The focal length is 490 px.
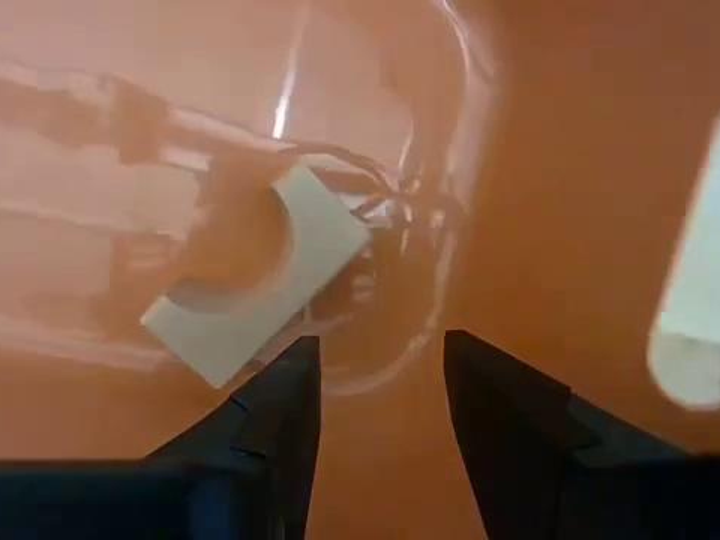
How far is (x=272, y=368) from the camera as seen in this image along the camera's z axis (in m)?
0.083

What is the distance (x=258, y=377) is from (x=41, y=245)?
104 mm

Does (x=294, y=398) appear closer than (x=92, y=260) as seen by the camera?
Yes

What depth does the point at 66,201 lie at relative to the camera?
0.141 metres

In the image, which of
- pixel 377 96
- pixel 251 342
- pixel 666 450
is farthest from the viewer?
pixel 377 96

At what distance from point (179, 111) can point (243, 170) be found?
26 millimetres

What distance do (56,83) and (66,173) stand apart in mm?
26

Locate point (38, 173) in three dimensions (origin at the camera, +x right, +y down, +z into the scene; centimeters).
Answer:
(-9.7, -2.9, 14.0)

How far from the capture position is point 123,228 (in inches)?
5.65

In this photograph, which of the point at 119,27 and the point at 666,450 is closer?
the point at 666,450

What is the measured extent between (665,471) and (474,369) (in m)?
0.041

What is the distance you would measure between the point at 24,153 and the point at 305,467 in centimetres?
12.7

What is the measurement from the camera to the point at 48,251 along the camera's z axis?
0.141 meters

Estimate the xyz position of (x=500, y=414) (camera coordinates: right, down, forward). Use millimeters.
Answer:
(21, 22, 76)

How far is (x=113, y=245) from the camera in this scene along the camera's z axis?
0.144 m

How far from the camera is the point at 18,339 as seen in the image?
0.460 feet

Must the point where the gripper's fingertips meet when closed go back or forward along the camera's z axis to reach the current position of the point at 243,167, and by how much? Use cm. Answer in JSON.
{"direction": "forward", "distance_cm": 3.8}

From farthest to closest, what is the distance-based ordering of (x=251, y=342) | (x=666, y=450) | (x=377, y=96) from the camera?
1. (x=377, y=96)
2. (x=251, y=342)
3. (x=666, y=450)

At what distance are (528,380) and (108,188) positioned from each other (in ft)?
0.420

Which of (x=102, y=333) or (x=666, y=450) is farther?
(x=102, y=333)

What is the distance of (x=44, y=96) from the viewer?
0.449ft

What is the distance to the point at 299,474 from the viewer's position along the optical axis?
0.076 metres

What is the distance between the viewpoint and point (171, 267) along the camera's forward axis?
0.477ft

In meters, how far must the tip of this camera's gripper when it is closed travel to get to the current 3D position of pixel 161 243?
0.078

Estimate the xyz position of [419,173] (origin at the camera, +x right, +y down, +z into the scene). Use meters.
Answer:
(0.019, -0.031, 0.160)

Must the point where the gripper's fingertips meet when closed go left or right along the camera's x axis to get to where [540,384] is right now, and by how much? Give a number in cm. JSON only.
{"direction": "right", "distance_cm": 2.5}

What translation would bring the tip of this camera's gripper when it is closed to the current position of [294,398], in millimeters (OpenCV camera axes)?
(-13, -1, -37)
